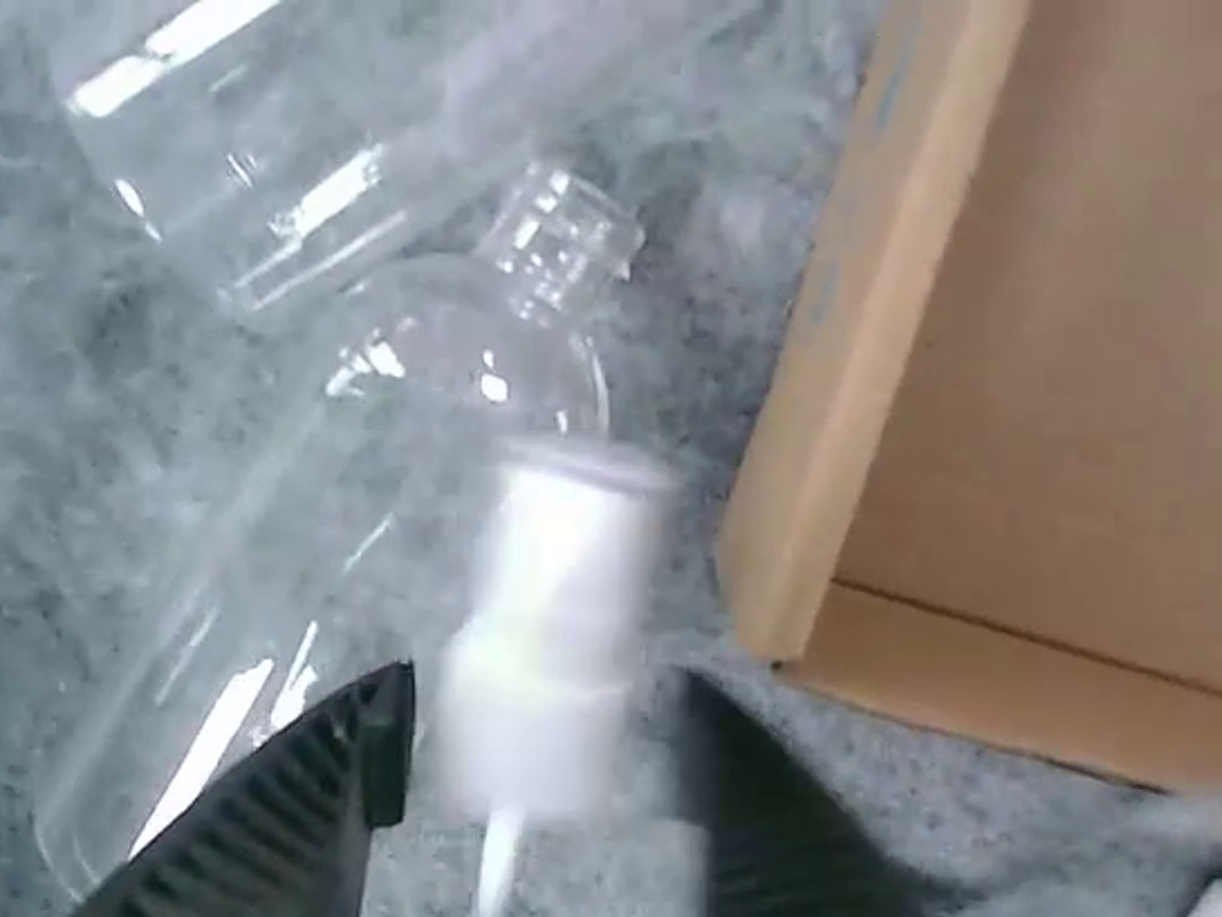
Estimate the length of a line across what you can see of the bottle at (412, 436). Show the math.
Actual size: about 14.7 cm
Edges: (72, 889), (597, 192)
Size in the image = sqrt((597 - 72)^2 + (889 - 192)^2) = 873 px
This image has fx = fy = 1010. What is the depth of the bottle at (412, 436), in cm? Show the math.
Depth = focal length * actual size / size in the image = 1010 * 14.7 / 873 = 17.0 cm
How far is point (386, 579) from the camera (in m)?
0.160
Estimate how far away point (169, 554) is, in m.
0.164
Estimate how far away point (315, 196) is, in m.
0.151
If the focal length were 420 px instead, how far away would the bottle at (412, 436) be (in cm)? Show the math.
Depth = focal length * actual size / size in the image = 420 * 14.7 / 873 = 7.1 cm
